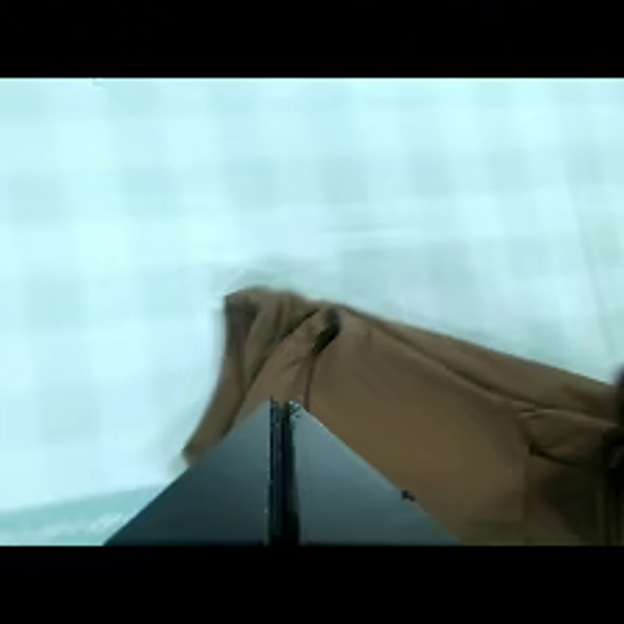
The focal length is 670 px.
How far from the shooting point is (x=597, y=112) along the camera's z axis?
62.7cm

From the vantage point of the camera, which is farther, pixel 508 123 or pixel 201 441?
pixel 508 123

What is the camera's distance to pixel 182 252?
1.628 feet

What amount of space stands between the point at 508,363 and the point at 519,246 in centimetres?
10.7

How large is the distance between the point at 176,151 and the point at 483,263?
0.881ft

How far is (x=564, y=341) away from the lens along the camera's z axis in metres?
0.578

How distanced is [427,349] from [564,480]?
0.153 m

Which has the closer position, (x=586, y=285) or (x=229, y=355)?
(x=229, y=355)

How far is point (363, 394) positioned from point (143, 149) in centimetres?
24.8

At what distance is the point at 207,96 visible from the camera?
519mm

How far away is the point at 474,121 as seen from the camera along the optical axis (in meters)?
0.587

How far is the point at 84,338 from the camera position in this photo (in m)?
0.467

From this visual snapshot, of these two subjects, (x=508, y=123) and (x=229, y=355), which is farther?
(x=508, y=123)

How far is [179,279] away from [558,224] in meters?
0.341

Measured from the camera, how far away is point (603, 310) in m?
0.595

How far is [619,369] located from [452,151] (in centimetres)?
24.2

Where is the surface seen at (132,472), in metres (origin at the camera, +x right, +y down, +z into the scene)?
(-0.109, 0.103, 0.462)

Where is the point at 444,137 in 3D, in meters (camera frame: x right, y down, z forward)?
(0.132, -0.159, 0.575)

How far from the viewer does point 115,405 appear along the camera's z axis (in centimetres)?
46.6

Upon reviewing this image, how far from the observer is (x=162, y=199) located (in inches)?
19.61

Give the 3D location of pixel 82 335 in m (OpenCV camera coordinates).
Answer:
(-0.145, 0.009, 0.466)
